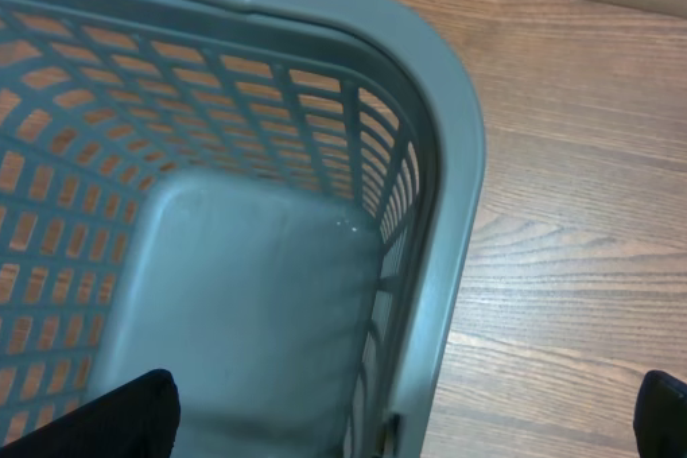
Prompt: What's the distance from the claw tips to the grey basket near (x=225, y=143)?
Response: 0.289 meters

